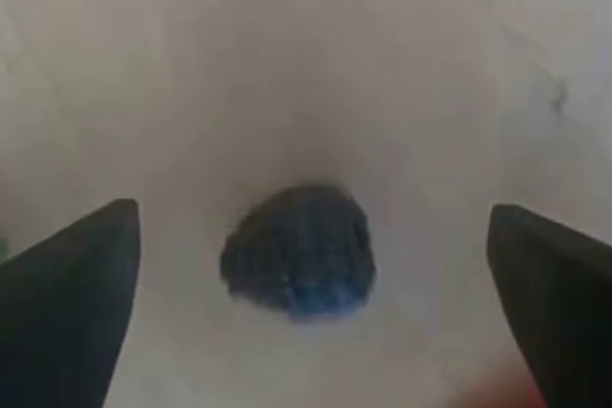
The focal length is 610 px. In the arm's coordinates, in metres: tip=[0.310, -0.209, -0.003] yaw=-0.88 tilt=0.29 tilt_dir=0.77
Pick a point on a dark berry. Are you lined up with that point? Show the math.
Dark berry: at (299, 253)
Spot straight below the gripper: (317, 246)
Gap right in the picture ≈ -0.004 m
Gap up in the picture ≈ 0.002 m
Picture right, in the arm's axes = (cos(yaw), sin(yaw)) = (cos(-0.88), sin(-0.88)) = (0.637, -0.771)
Picture up, in the arm's axes = (-sin(yaw), cos(yaw)) = (0.771, 0.637)
Move = gap right · picture right + gap up · picture up = -0.004 · (0.637, -0.771) + 0.002 · (0.771, 0.637) = (-0.001, 0.004) m
New position = tip + move = (0.310, -0.209) + (-0.001, 0.004) = (0.309, -0.205) m
Length of the move = √((-0.001)² + 0.004²) = 0.004 m
Lined up (within 0.02 m)? 0.004 < 0.02, so yes
